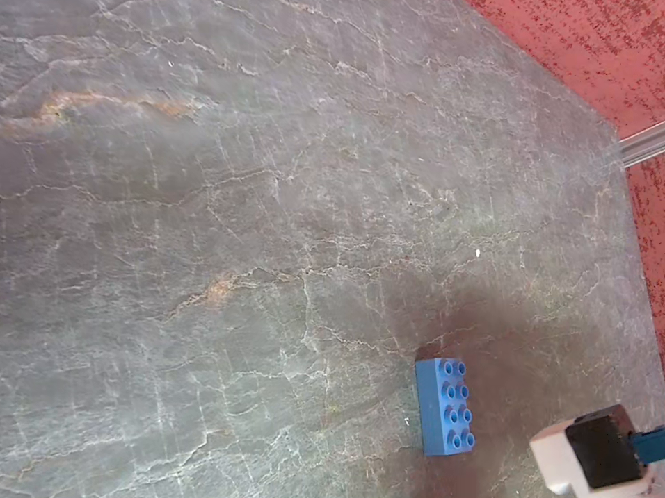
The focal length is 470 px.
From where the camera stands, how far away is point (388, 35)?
1.436ft

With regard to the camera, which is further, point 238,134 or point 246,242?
point 238,134

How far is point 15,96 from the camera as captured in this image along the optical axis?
219 millimetres

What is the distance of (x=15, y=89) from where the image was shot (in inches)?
8.66

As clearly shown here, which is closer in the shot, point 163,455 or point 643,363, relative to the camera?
point 163,455

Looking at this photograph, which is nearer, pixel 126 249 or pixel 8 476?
pixel 8 476

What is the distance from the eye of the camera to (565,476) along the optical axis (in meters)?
0.236

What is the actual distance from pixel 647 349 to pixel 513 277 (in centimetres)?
34.3

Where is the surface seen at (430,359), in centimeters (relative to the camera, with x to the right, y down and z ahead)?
(7.1, 7.6, 33.5)

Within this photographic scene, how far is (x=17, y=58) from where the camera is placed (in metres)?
0.225

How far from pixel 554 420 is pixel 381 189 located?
285mm

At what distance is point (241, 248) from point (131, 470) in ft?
0.413

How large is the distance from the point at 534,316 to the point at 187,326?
37.4 cm

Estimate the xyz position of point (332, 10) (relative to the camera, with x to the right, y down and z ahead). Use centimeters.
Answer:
(-0.1, -17.2, 39.4)

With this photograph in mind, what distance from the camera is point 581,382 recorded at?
0.514 m

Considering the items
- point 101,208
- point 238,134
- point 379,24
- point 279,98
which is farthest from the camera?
point 379,24

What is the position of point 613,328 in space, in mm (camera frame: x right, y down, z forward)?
(360, 99, 608)

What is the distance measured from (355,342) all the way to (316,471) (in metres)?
0.084

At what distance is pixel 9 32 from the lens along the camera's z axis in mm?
226

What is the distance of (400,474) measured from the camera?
1.001 feet

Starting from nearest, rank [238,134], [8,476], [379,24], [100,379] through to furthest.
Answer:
[8,476], [100,379], [238,134], [379,24]

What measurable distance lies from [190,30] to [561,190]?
483 mm

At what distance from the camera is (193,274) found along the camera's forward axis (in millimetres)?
250
